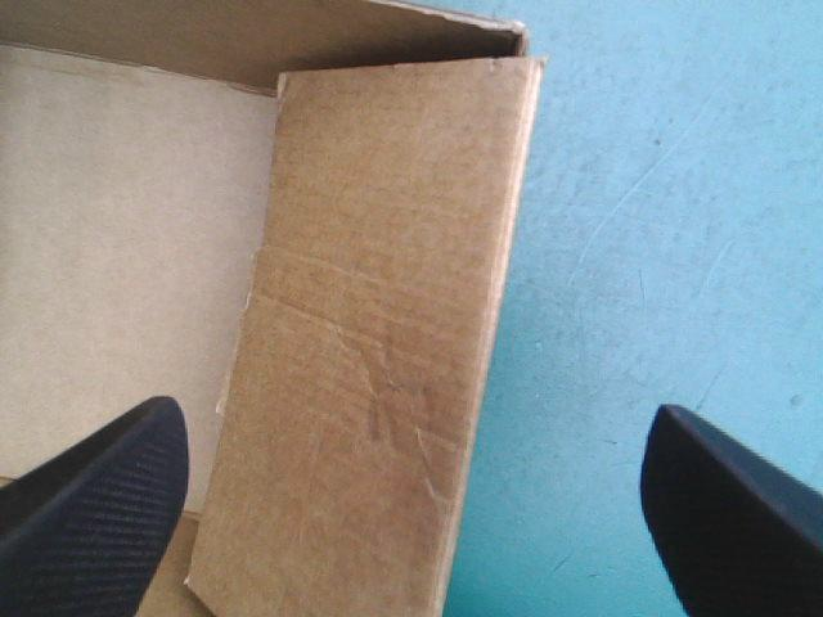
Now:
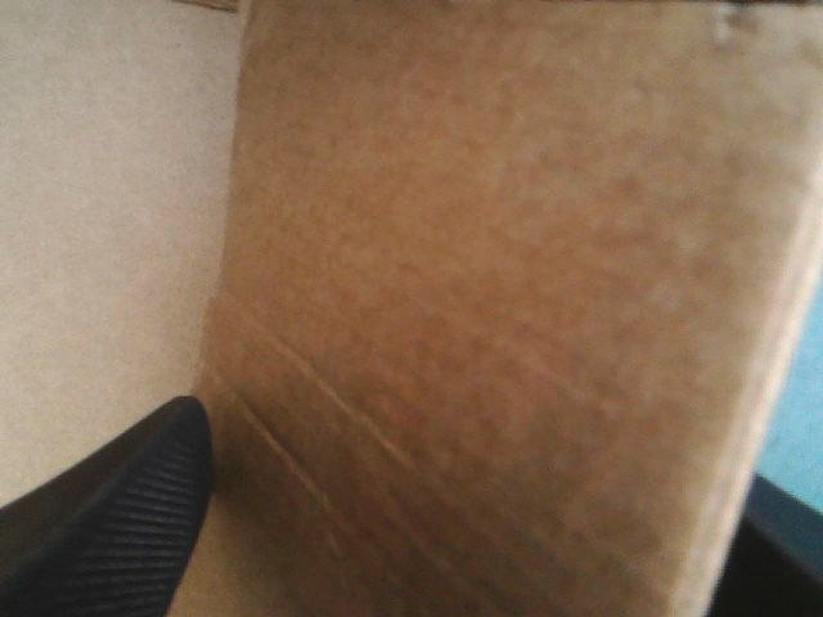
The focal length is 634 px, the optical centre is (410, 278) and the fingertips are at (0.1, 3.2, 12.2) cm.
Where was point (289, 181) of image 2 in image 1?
[312, 167]
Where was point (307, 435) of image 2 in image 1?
[326, 299]
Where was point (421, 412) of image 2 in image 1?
[389, 255]
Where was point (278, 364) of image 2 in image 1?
[305, 269]
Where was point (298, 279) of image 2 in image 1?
[318, 217]
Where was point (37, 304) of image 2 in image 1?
[155, 286]
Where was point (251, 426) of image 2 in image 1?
[288, 313]
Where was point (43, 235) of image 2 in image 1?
[161, 240]
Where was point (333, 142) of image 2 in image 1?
[337, 140]
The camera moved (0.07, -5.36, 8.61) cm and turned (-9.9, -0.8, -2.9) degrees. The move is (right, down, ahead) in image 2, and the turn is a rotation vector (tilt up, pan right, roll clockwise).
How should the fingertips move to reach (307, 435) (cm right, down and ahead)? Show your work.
Same point in image 1: (326, 299)
Lens distortion: small
Corrected for the turn = (326, 299) rotated by (9.9, 0.8, 2.9) degrees = (336, 185)
Disparity in y = 185 - 435 = -250 px
Pixels from centre = 185 - 278 = -93 px
Depth = (focal length · move down - pixels from centre · move ahead) / disparity = (634 · (-5.36) - (-93) · 8.61) / (-250) = (-3398.24 - (-800.73)) / (-250) = -2597.51 / (-250) = 10.4 cm
Right of the camera = (x - centre x) · depth / focal length = (307 - 410) · 10.4 / 634 = -1.7 cm
Down from the camera = (y - centre y) · depth / focal length = (435 - 278) · 10.4 / 634 = 2.6 cm
Offset = (right, down, depth) - fingertips = (-1.7, 2.6, 10.4) - (0.1, 3.2, 12.2) = (-1.8, -0.6, -1.8) cm
Between the fingers? maybe
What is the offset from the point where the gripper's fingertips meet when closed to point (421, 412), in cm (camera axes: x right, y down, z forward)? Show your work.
Same point in image 1: (389, 255)
Lens distortion: small
Corrected for the turn = (389, 255) rotated by (9.9, 0.8, 2.9) degrees = (402, 143)
Disparity in y = 143 - 412 = -269 px
Pixels from centre = 143 - 278 = -135 px
Depth = (focal length · move down - pixels from centre · move ahead) / disparity = (634 · (-5.36) - (-135) · 8.61) / (-269) = (-3398.24 - (-1162.35)) / (-269) = -2235.89 / (-269) = 8.3 cm
Right of the camera = (x - centre x) · depth / focal length = (421 - 410) · 8.3 / 634 = 0.1 cm
Down from the camera = (y - centre y) · depth / focal length = (412 - 278) · 8.3 / 634 = 1.8 cm
Offset = (right, down, depth) - fingertips = (0.1, 1.8, 8.3) - (0.1, 3.2, 12.2) = (0.0, -1.4, -3.9) cm
Between the fingers? no
